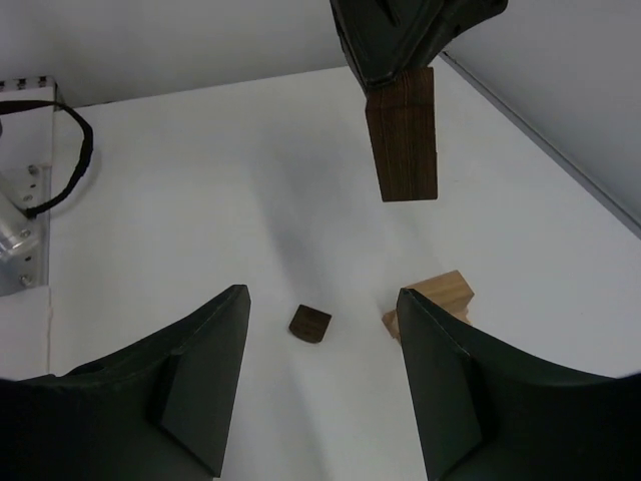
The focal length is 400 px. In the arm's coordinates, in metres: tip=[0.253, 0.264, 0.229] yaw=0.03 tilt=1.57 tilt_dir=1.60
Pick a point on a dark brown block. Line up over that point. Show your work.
Dark brown block: at (399, 110)
Spot straight below the gripper: (304, 456)
Error right in the picture ≈ 0.032 m
Error up in the picture ≈ 0.076 m
Picture right, in the arm's axes = (cos(yaw), sin(yaw)) = (cos(0.03), sin(0.03)) = (1.000, 0.030)
Picture up, in the arm's axes = (-sin(yaw), cos(yaw)) = (-0.030, 1.000)
Move = error right × picture right + error up × picture up = 0.032 × (1.000, 0.030) + 0.076 × (-0.030, 1.000) = (0.030, 0.077) m
Target = tip + move = (0.253, 0.264) + (0.030, 0.077) = (0.283, 0.341) m
Length of the move = √(0.030² + 0.077²) = 0.083 m
Already lined up (within 0.02 m)? 0.083 ≥ 0.02, so no
